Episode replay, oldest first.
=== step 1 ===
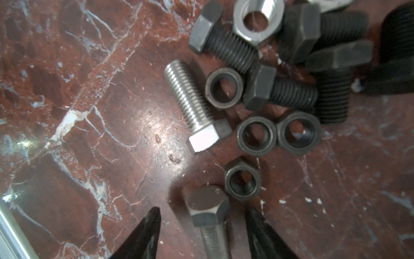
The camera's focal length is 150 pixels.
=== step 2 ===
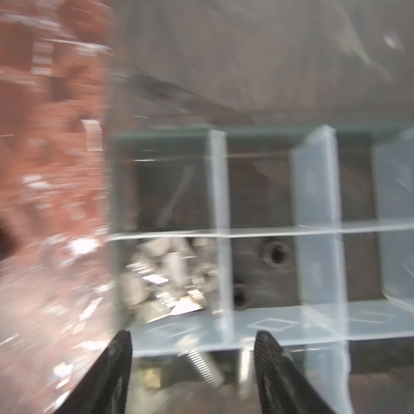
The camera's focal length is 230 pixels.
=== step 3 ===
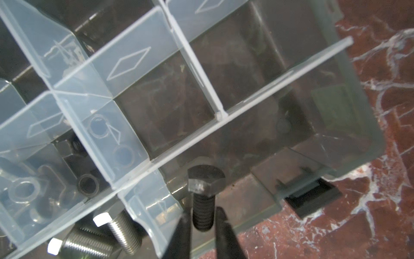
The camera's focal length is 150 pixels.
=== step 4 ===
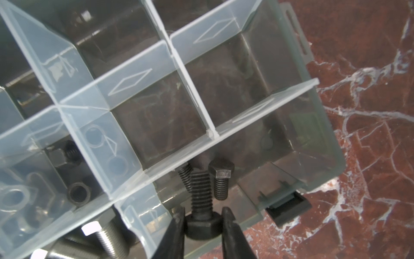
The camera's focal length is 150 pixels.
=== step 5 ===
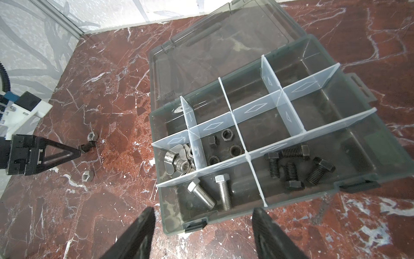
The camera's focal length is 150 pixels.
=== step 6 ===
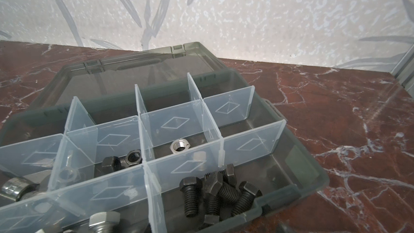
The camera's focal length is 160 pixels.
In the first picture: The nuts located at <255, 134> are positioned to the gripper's right.
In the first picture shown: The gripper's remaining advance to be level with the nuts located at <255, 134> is 18 millimetres.
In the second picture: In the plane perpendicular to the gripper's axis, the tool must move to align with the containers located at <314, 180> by 93 millimetres to the right and 28 millimetres up.
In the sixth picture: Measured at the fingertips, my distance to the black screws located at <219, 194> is 72 millimetres.
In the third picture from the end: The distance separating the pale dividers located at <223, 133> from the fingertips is 51 millimetres.
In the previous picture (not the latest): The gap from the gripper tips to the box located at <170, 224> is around 163 millimetres.
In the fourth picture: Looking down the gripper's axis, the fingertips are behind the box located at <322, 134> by 35 millimetres.
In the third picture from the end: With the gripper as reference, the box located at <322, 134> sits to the right.
